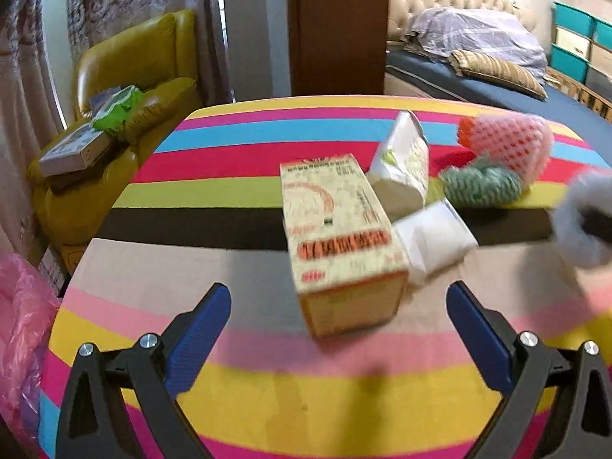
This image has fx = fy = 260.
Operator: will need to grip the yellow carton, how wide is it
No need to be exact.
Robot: Probably around 48 millimetres.
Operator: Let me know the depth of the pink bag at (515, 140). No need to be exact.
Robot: It's about 184 millimetres away.
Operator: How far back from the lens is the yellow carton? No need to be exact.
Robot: Depth: 108 millimetres.
